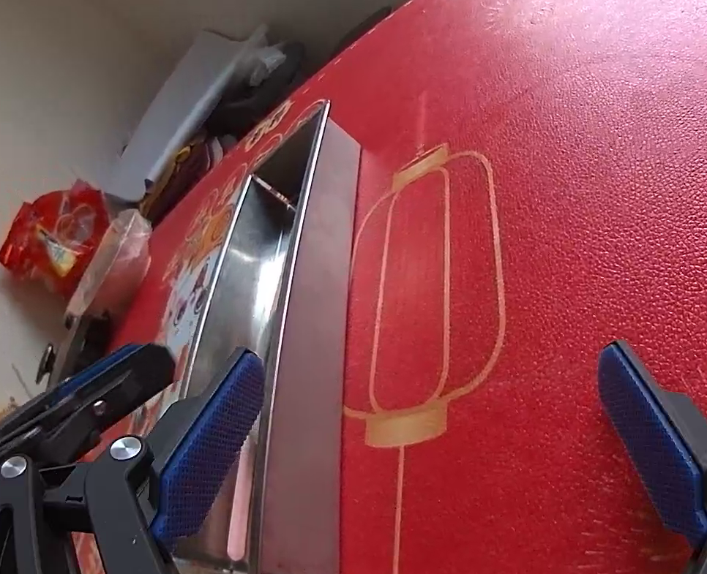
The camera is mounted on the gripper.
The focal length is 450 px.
- From where this photo was taken, how far away is the surface at (411, 366), in centimetres?
- roughly 17.3 cm
- Estimate the true distance between the surface at (230, 382) and the surface at (263, 572). Give it in centimetres.
- roughly 7.1 cm
- Give the 3D distance separating the surface at (635, 38) and the surface at (601, 99). Give it in centimetres.
- roughly 4.4 cm
- How far from the surface at (411, 366) is the surface at (147, 237), in centimetres?
- roughly 63.4 cm
- Say the depth of the surface at (635, 38). Give it in centimetres.
- roughly 15.6 cm
- camera to the surface at (530, 353) distance pls
Give it in centimetres.
- roughly 13.6 cm
- What depth does the camera see the surface at (263, 572) at, in centimetres?
- roughly 12.2 cm
- depth from camera for the surface at (601, 99)
Give it in centimetres.
- roughly 15.8 cm
